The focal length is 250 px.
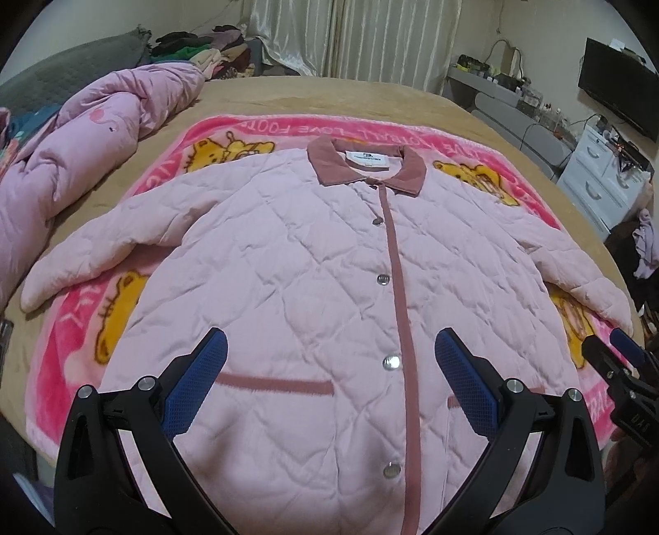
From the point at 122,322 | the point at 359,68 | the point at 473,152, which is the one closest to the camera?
the point at 122,322

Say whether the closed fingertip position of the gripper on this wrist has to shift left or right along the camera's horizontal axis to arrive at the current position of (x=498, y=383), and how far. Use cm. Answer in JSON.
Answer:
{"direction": "right", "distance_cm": 5.8}

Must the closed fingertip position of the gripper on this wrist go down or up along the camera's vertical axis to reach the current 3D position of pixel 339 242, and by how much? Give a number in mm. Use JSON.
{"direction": "up", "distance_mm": 59}

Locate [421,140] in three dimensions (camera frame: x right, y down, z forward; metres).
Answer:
(0.264, -0.349, 0.633)

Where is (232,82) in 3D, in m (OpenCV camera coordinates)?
(-0.591, -1.098, 1.183)

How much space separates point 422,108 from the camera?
3.191 feet

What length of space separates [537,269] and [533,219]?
0.17 m

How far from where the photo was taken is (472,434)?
15.9 centimetres

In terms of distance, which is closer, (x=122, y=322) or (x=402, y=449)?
(x=402, y=449)

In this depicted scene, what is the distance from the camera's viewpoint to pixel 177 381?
6.8 cm

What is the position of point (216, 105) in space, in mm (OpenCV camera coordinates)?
(-481, -667, 850)

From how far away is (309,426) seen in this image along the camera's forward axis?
16.0 centimetres

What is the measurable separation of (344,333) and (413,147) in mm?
563

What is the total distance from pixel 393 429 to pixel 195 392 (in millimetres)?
162

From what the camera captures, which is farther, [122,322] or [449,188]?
[449,188]

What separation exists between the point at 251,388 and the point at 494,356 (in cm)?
24.1

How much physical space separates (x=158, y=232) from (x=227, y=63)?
77.17 inches

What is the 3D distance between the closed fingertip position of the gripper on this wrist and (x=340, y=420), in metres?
0.10

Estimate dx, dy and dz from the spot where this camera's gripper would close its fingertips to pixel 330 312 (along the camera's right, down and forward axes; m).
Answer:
(0.001, 0.014, 0.114)

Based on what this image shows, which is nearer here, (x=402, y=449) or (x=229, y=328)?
(x=402, y=449)

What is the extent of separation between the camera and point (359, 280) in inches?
10.92

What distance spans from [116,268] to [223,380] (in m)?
0.28

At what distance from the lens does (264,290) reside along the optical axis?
25.7 cm

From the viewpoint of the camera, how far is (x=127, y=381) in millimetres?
157

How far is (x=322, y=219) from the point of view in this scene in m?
0.35

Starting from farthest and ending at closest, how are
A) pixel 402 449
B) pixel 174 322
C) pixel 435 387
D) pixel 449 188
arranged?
pixel 449 188 → pixel 174 322 → pixel 435 387 → pixel 402 449

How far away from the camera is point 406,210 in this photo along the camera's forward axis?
1.241ft
